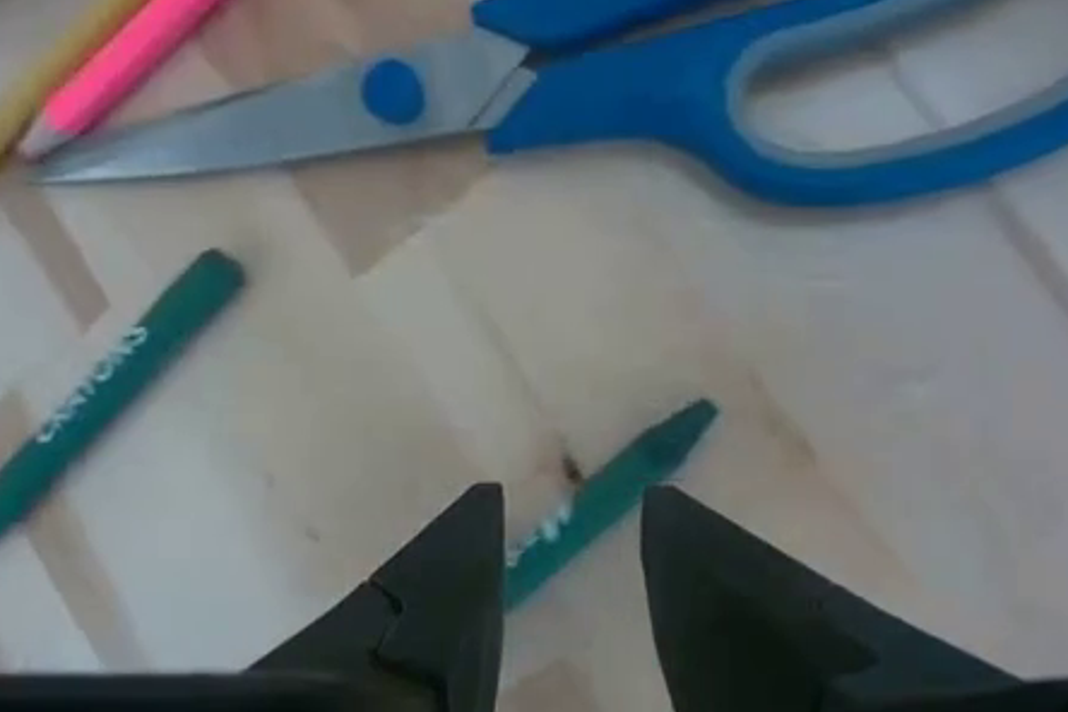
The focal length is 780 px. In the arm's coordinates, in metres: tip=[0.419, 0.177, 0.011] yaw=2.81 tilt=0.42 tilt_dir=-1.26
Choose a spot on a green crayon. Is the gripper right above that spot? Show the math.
Green crayon: pixel (607, 501)
Going straight down, the gripper lands at: (592, 492)
Gap right in the picture ≈ 0.002 m
Gap up in the picture ≈ -0.002 m
Picture right, in the arm's axes = (cos(yaw), sin(yaw)) = (cos(2.81), sin(2.81)) = (-0.946, 0.326)
Picture up, in the arm's axes = (-sin(yaw), cos(yaw)) = (-0.326, -0.946)
Move = gap right × picture right + gap up × picture up = 0.002 × (-0.946, 0.326) + (-0.002) × (-0.326, -0.946) = (-0.001, 0.003) m
New position = tip + move = (0.419, 0.177) + (-0.001, 0.003) = (0.418, 0.180) m
Distance to move = √((-0.001)² + 0.003²) = 0.003 m
Lined up (within 0.02 m)? 0.003 < 0.02, so yes
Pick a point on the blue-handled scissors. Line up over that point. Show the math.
Blue-handled scissors: pixel (787, 51)
Going straight down, the gripper lands at: (592, 492)
Gap right in the picture ≈ 0.029 m
Gap up in the picture ≈ 0.066 m
Picture right, in the arm's axes = (cos(yaw), sin(yaw)) = (cos(2.81), sin(2.81)) = (-0.946, 0.326)
Picture up, in the arm's axes = (-sin(yaw), cos(yaw)) = (-0.326, -0.946)
Move = gap right × picture right + gap up × picture up = 0.029 × (-0.946, 0.326) + 0.066 × (-0.326, -0.946) = (-0.049, -0.053) m
New position = tip + move = (0.419, 0.177) + (-0.049, -0.053) = (0.370, 0.124) m
Distance to move = √((-0.049)² + (-0.053)²) = 0.072 m
Lined up already (within 0.02 m)? 0.072 ≥ 0.02, so no
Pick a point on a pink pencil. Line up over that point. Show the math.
Pink pencil: pixel (157, 34)
Going straight down, the gripper lands at: (592, 492)
Gap right in the picture ≈ -0.080 m
Gap up in the picture ≈ 0.080 m
Picture right, in the arm's axes = (cos(yaw), sin(yaw)) = (cos(2.81), sin(2.81)) = (-0.946, 0.326)
Picture up, in the arm's axes = (-sin(yaw), cos(yaw)) = (-0.326, -0.946)
Move = gap right × picture right + gap up × picture up = -0.080 × (-0.946, 0.326) + 0.080 × (-0.326, -0.946) = (0.050, -0.102) m
New position = tip + move = (0.419, 0.177) + (0.050, -0.102) = (0.469, 0.075) m
Distance to move = √(0.050² + (-0.102)²) = 0.114 m
Lined up already (within 0.02 m)? 0.114 ≥ 0.02, so no
